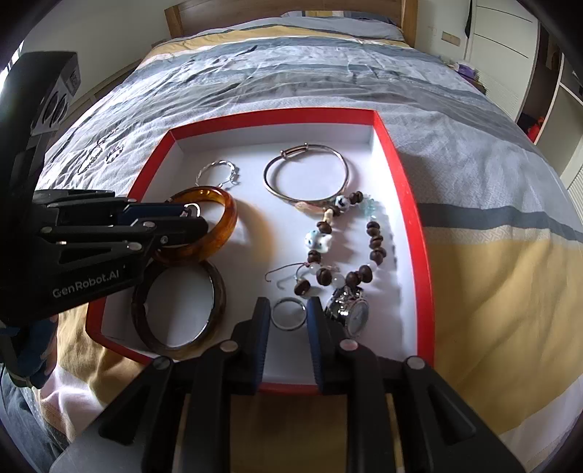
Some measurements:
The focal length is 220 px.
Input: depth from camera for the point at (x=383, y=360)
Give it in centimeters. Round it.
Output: About 7 cm.
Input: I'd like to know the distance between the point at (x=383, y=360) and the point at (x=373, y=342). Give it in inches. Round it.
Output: roughly 2 in
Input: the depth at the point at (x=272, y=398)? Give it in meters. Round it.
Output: Looks like 0.10 m.
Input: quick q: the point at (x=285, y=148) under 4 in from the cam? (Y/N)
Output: N
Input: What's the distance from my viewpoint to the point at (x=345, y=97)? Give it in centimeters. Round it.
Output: The depth is 26 cm.
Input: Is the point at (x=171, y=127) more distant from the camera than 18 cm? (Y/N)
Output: Y
